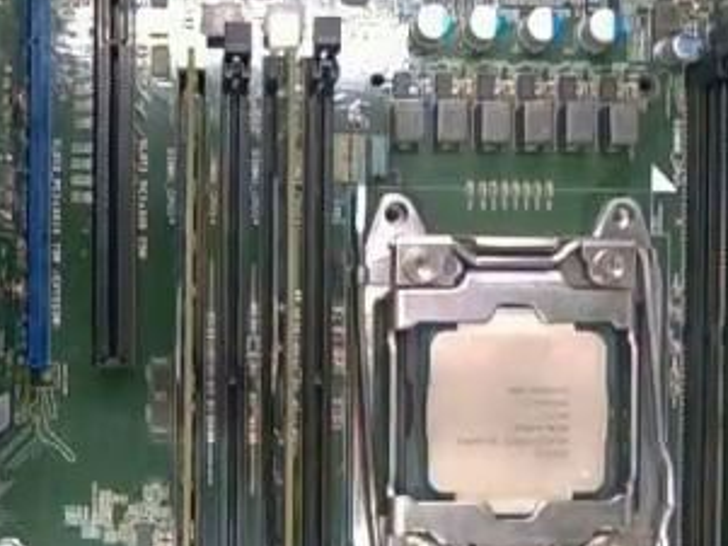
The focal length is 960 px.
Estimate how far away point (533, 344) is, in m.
0.227
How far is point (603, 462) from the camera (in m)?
0.228
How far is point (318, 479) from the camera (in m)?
0.231
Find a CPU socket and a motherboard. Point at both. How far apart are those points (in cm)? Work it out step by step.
CPU socket: pixel (511, 445), depth ≈ 22.7 cm
Motherboard: pixel (301, 196), depth ≈ 23.0 cm
Gap across the image ≈ 7.7 cm
Depth gap = 23.0 − 22.7 = 0.3 cm
Total distance = √(gap across the image² + depth gap²) = √(7.7² + 0.3²) = 7.7 cm
